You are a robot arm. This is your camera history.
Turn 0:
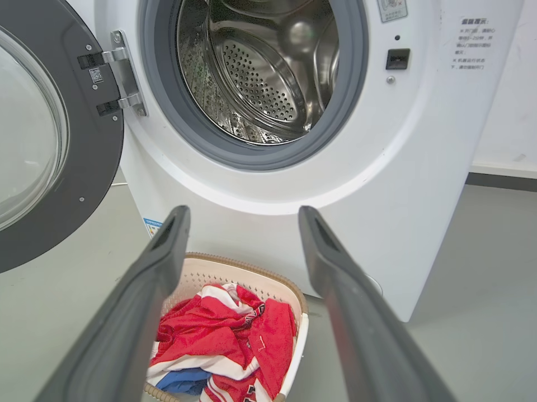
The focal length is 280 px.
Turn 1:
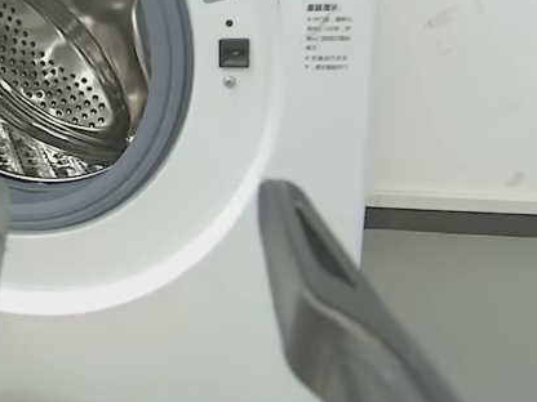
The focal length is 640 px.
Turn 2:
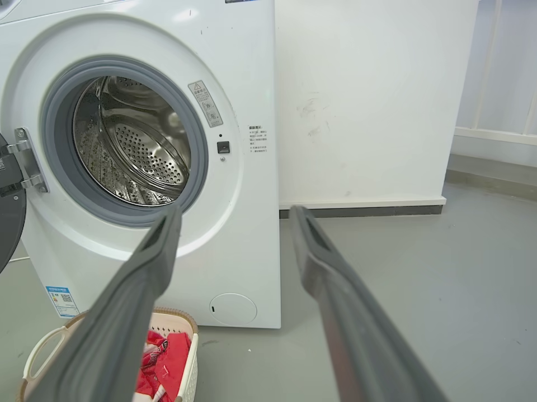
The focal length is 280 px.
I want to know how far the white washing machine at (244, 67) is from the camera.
427 mm.
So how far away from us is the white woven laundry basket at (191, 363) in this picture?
458 mm.
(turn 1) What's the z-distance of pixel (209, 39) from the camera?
470 mm.
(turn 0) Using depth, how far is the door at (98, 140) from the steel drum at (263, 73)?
482 mm.
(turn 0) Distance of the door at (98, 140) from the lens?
444 mm.
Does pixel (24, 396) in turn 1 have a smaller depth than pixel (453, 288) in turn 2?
Yes.
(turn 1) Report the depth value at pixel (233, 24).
462 mm.
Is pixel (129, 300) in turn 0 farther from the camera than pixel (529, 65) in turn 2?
No.
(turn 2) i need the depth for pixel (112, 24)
406 mm.
